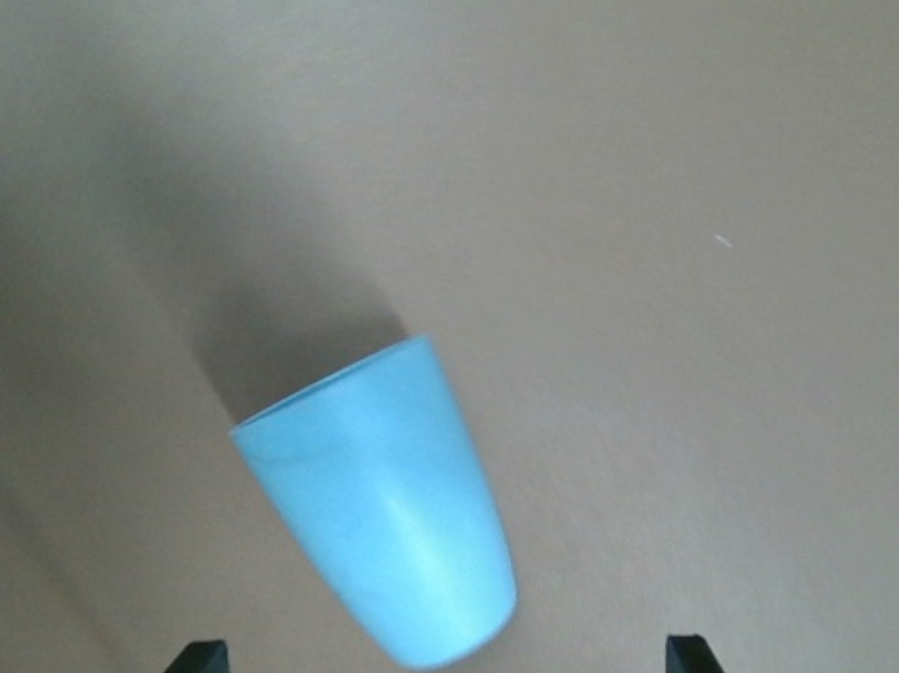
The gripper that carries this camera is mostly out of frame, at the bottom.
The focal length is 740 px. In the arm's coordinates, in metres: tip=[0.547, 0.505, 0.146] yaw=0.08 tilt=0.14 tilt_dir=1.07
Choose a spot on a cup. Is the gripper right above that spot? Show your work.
Cup: at (385, 499)
Spot straight below the gripper: (444, 551)
Error right in the picture ≈ -0.019 m
Error up in the picture ≈ 0.020 m
Picture right, in the arm's axes = (cos(yaw), sin(yaw)) = (cos(0.08), sin(0.08)) = (0.997, 0.080)
Picture up, in the arm's axes = (-sin(yaw), cos(yaw)) = (-0.080, 0.997)
Move = error right · picture right + error up · picture up = -0.019 · (0.997, 0.080) + 0.020 · (-0.080, 0.997) = (-0.021, 0.018) m
New position = tip + move = (0.547, 0.505) + (-0.021, 0.018) = (0.526, 0.523) m
Distance to move = √((-0.021)² + 0.018²) = 0.028 m
Lined up (within 0.02 m)? 0.028 ≥ 0.02, so no
